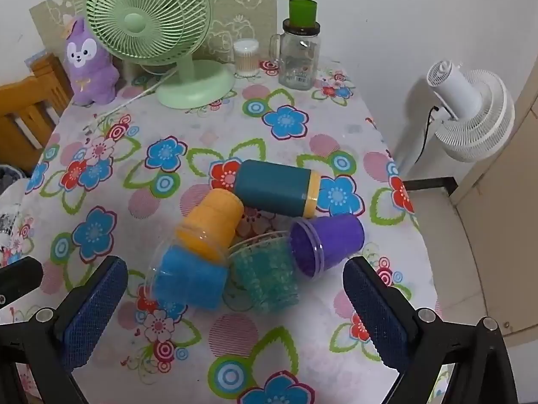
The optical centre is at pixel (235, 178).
Q1. Assuming the axes x forward, y right, z up, what is the location of the fan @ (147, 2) in centimetres relative to the camera?
A1. (28.8, -12.1, 25.3)

